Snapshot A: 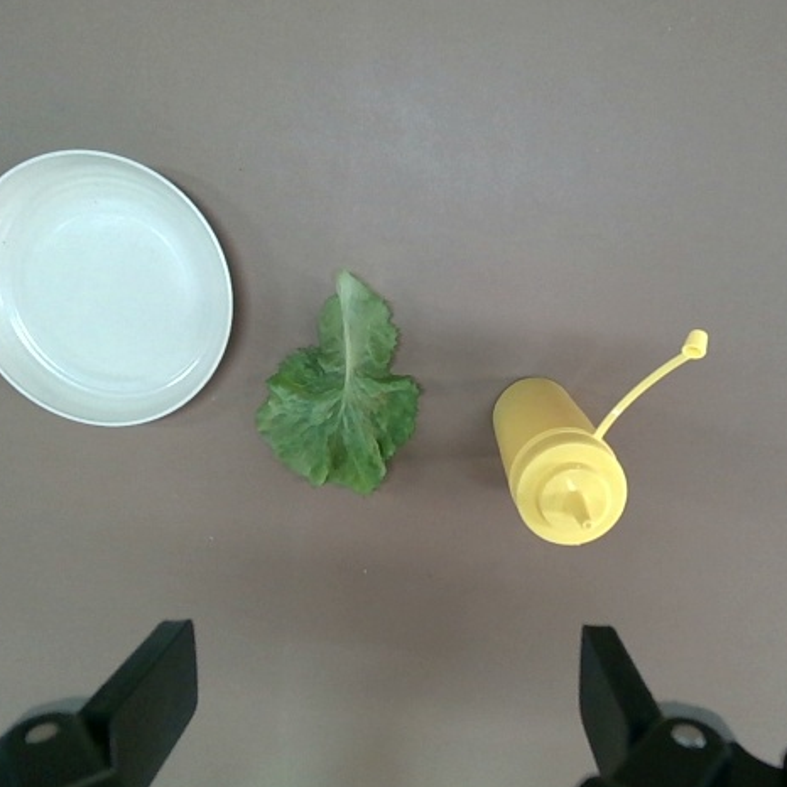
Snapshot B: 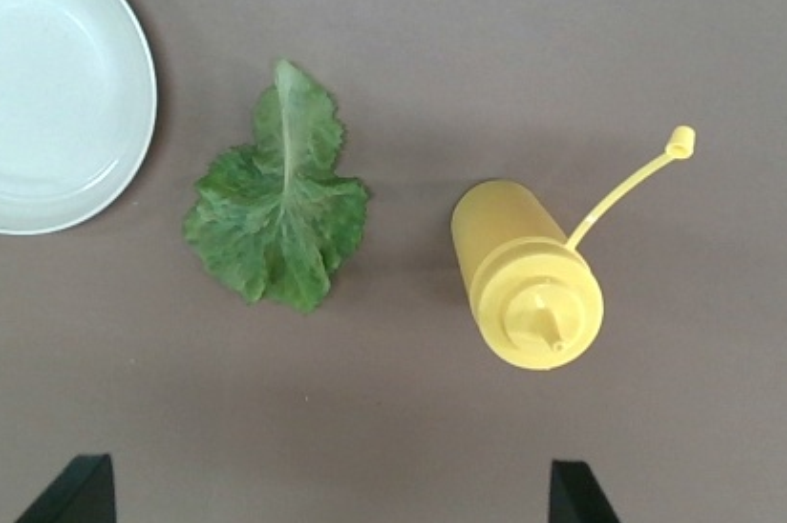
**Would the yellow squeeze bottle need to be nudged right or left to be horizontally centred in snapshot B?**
Left

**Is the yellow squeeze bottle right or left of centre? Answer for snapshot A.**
Right

